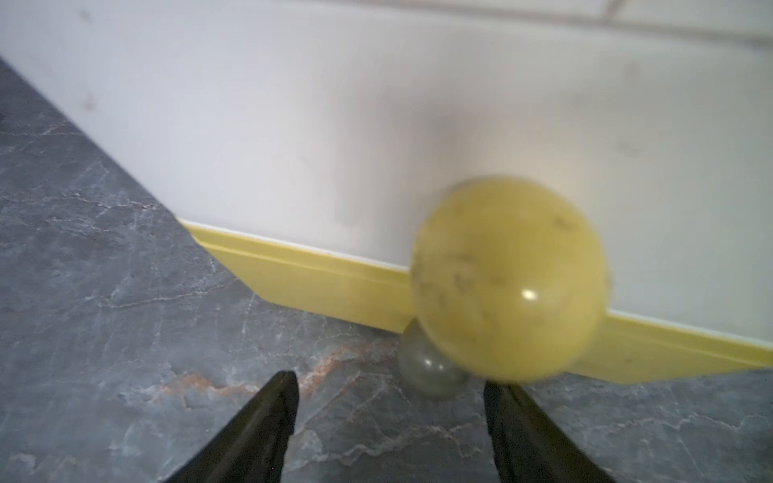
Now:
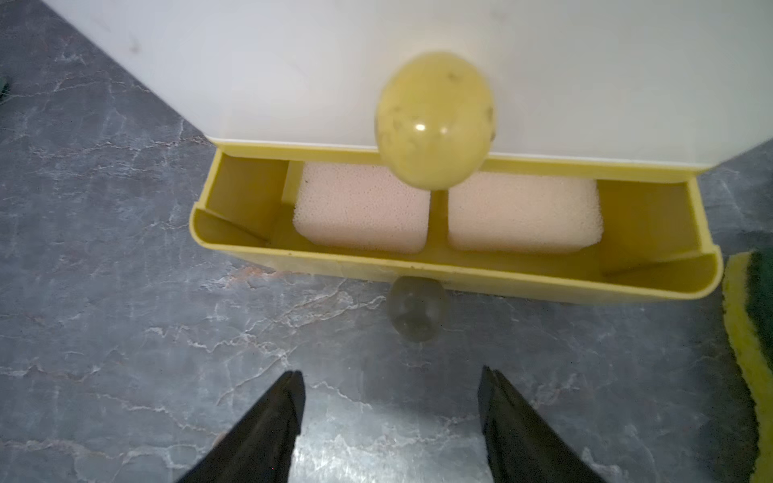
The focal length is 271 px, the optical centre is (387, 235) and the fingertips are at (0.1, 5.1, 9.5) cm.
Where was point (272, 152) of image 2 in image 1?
[254, 247]
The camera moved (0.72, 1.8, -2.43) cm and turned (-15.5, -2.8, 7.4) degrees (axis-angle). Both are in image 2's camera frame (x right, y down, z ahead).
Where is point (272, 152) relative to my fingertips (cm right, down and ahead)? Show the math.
In image 1: (254, 247)
Lens distortion: small, but non-square pixels can throw off triangulation
Depth by eye ≈ 11.0 cm
Right of the camera ≈ -4.7 cm
Down from the camera ≈ -3.2 cm
Offset = (right, down, depth) - fingertips = (-4.7, -3.2, 11.0) - (0.1, 5.1, 9.5) = (-4.8, -8.3, 1.5) cm
Between the fingers? no
